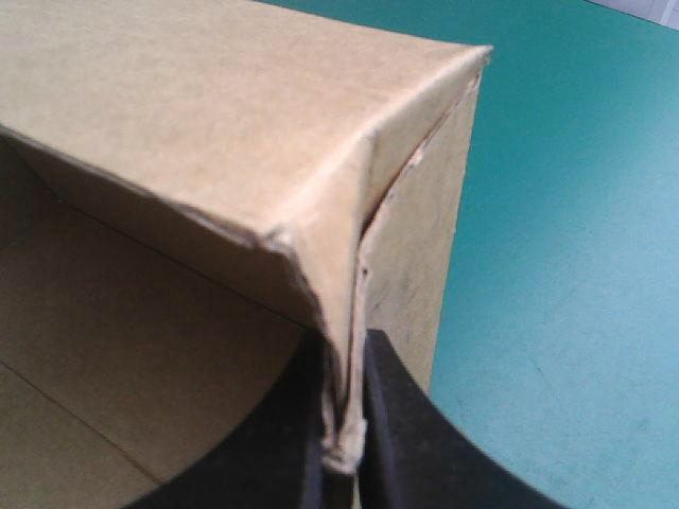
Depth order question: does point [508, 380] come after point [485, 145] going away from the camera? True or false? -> false
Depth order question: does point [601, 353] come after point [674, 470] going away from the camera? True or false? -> true
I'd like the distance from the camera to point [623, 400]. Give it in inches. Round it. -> 10 inches from the camera.
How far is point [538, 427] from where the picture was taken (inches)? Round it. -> Approximately 10 inches.
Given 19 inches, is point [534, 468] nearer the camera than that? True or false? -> true
